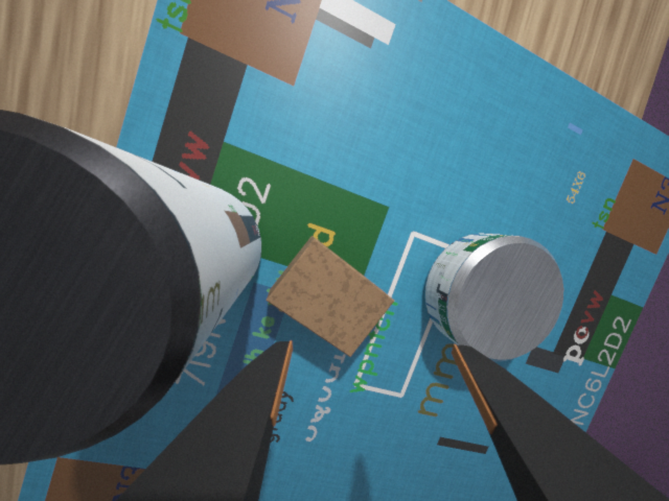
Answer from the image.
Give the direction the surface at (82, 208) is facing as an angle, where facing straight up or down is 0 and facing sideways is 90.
0 degrees
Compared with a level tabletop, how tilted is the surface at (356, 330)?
0 degrees
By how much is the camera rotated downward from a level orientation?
78 degrees
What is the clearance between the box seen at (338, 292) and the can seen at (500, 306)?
3 cm
